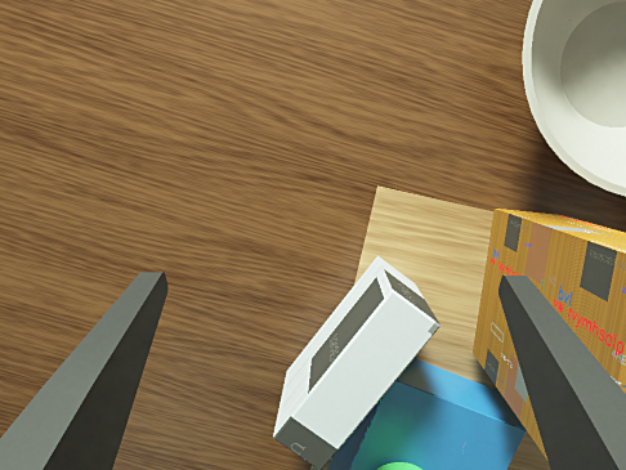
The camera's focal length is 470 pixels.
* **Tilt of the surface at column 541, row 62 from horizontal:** 50°
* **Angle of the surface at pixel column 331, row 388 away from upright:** 90°
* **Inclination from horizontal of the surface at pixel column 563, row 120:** 48°
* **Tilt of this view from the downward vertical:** 10°
